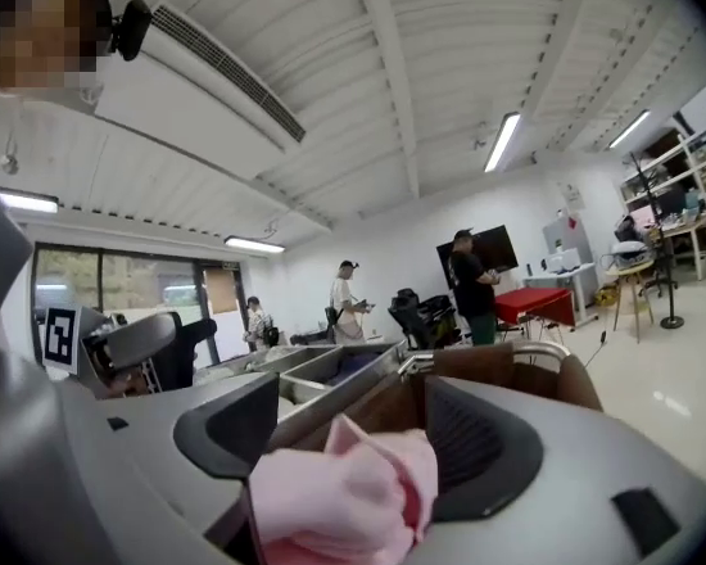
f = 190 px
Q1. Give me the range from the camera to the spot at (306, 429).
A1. 0.223 m

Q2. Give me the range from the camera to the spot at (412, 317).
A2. 2.136 m

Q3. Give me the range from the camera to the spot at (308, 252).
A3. 4.365 m

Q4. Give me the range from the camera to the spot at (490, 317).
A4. 1.881 m

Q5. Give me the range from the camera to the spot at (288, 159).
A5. 1.922 m

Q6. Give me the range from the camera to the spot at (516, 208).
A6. 2.799 m

